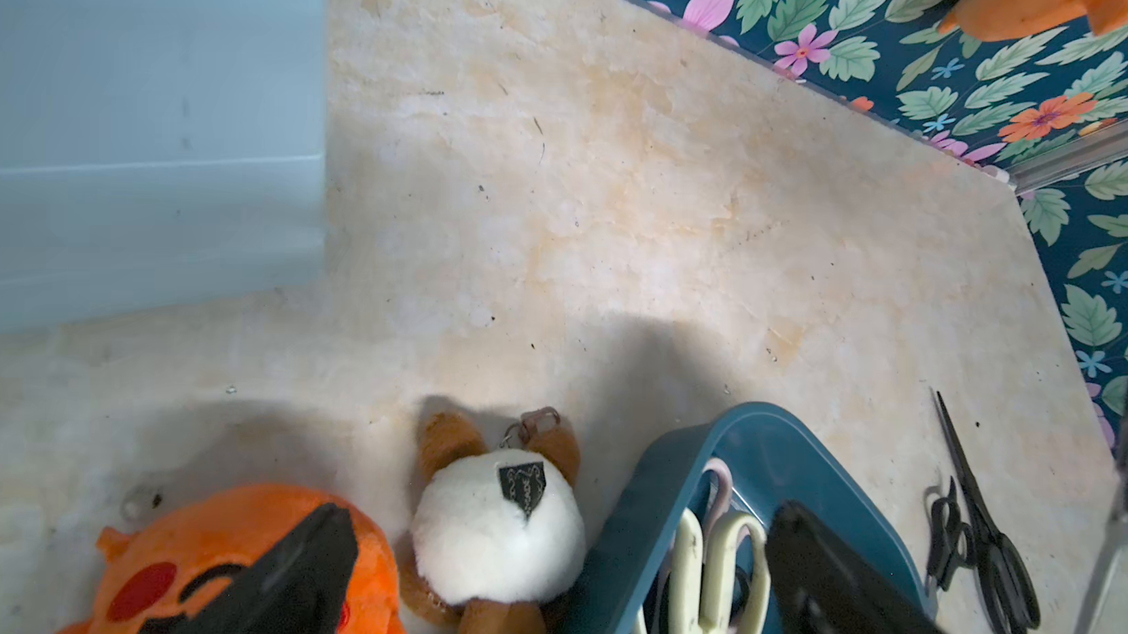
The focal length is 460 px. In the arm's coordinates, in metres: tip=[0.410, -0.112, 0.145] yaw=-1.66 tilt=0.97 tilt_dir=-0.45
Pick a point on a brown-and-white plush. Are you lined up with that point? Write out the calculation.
Brown-and-white plush: pixel (497, 530)
Where the gripper would land if it went straight down: (453, 505)
Error right in the image ≈ 0.016 m
Error up in the image ≈ -0.008 m
Image right, in the arm's axes = (cos(yaw), sin(yaw)) = (cos(-1.66), sin(-1.66)) = (-0.089, -0.996)
Image up, in the arm's axes = (-sin(yaw), cos(yaw)) = (0.996, -0.089)
Move = error right × image right + error up × image up = 0.016 × (-0.089, -0.996) + (-0.008) × (0.996, -0.089) = (-0.009, -0.015) m
Target = tip + move = (0.410, -0.112) + (-0.009, -0.015) = (0.401, -0.127) m
Length of the move = √((-0.009)² + (-0.015)²) = 0.017 m
Lined up (within 0.02 m)? 0.017 < 0.02, so yes
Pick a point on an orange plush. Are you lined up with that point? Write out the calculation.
Orange plush: pixel (170, 567)
Where the gripper would land if it went straight down: (453, 505)
Error right in the image ≈ -0.080 m
Error up in the image ≈ -0.012 m
Image right, in the arm's axes = (cos(yaw), sin(yaw)) = (cos(-1.66), sin(-1.66)) = (-0.089, -0.996)
Image up, in the arm's axes = (-sin(yaw), cos(yaw)) = (0.996, -0.089)
Move = error right × image right + error up × image up = -0.080 × (-0.089, -0.996) + (-0.012) × (0.996, -0.089) = (-0.005, 0.081) m
Target = tip + move = (0.410, -0.112) + (-0.005, 0.081) = (0.405, -0.031) m
Length of the move = √((-0.005)² + 0.081²) = 0.081 m
Lined up (within 0.02 m)? 0.081 ≥ 0.02, so no
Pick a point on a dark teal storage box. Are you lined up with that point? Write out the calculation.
Dark teal storage box: pixel (782, 465)
Where the gripper would land if it went straight down: (453, 505)
Error right in the image ≈ 0.171 m
Error up in the image ≈ 0.014 m
Image right, in the arm's axes = (cos(yaw), sin(yaw)) = (cos(-1.66), sin(-1.66)) = (-0.089, -0.996)
Image up, in the arm's axes = (-sin(yaw), cos(yaw)) = (0.996, -0.089)
Move = error right × image right + error up × image up = 0.171 × (-0.089, -0.996) + 0.014 × (0.996, -0.089) = (-0.001, -0.172) m
Target = tip + move = (0.410, -0.112) + (-0.001, -0.172) = (0.409, -0.284) m
Length of the move = √((-0.001)² + (-0.172)²) = 0.172 m
Lined up (within 0.02 m)? 0.172 ≥ 0.02, so no
